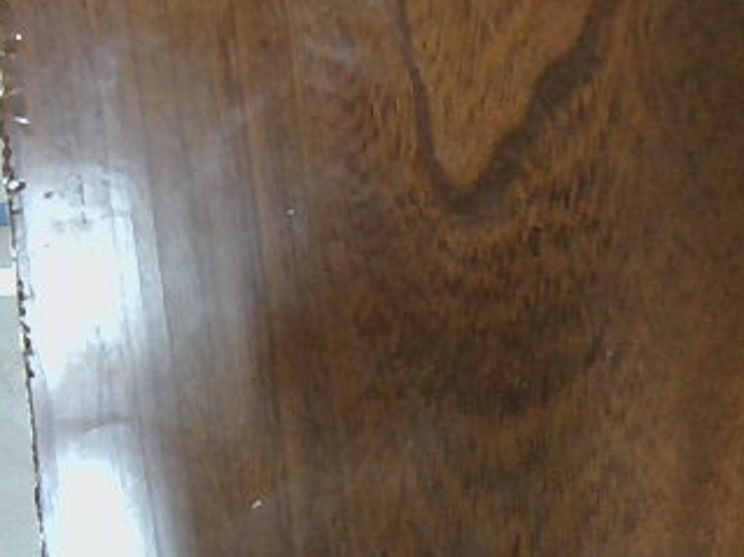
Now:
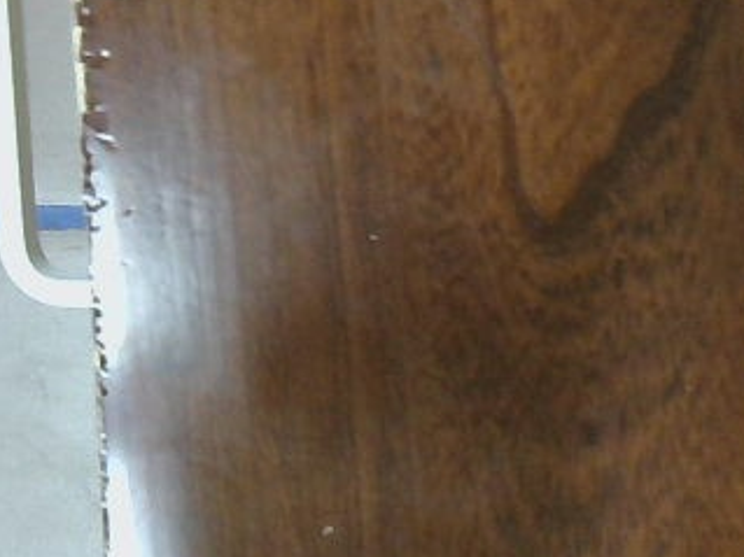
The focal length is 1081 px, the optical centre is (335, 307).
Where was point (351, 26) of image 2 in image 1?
[261, 3]
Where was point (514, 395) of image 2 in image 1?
[437, 364]
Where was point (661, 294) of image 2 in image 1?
[579, 261]
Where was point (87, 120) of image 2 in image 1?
[4, 104]
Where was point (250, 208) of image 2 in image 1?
[169, 186]
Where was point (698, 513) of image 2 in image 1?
[625, 478]
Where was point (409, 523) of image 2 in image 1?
[339, 495]
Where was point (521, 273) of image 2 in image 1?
[439, 244]
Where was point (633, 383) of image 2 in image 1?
[555, 350]
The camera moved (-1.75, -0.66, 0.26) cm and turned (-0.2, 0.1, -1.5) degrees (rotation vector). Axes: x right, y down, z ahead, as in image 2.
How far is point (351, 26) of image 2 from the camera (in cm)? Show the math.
In image 1: (261, 3)
Lens distortion: small
Corrected for the turn = (261, 3) rotated by (0.2, -0.1, 1.5) degrees = (267, -3)
Disparity in x = 267 - 351 = -84 px
Pixels from centre = 267 - 335 = -68 px
Depth = (focal length × move right - pixels from centre × move ahead) / disparity = (1081 × (-1.75) - (-68) × 0.26) / (-84) = (-1891.75 - (-17.68)) / (-84) = -1874.07 / (-84) = 22.3 cm
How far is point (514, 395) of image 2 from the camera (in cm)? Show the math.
In image 1: (437, 364)
Lens distortion: small
Corrected for the turn = (437, 364) rotated by (0.2, -0.1, 1.5) degrees = (434, 363)
Disparity in x = 434 - 514 = -80 px
Pixels from centre = 434 - 335 = 99 px
Depth = (focal length × move right - pixels from centre × move ahead) / disparity = (1081 × (-1.75) - 99 × 0.26) / (-80) = (-1891.75 - 25.74) / (-80) = -1917.49 / (-80) = 24.0 cm
